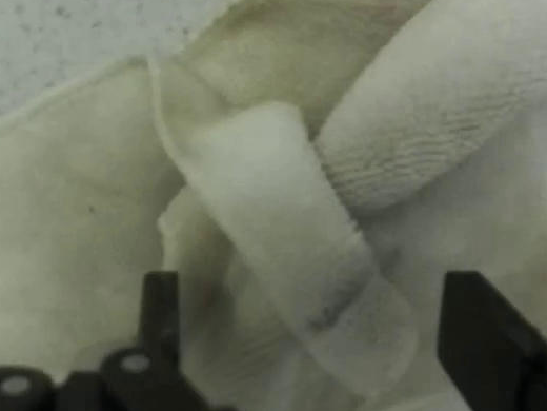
If you stretched a string from pixel x=522, y=371 straight to pixel x=422, y=311, how long would it be?
Answer:
about 110 mm
Any idea how far pixel x=162, y=339 is from pixel x=32, y=138?
Answer:
about 89 mm
closest to cam between pixel x=422, y=311 and pixel x=263, y=112?
Answer:
pixel x=263, y=112
Between pixel x=150, y=167 and pixel x=522, y=371, what's closest to the camera?
Answer:
pixel x=522, y=371
please estimate depth for pixel x=162, y=339
Answer:
about 132 mm
What's the z-distance of pixel x=104, y=206 from the camera?
Answer:
about 212 mm
Work out how far pixel x=104, y=206 is from pixel x=263, y=112.
Answer:
about 61 mm
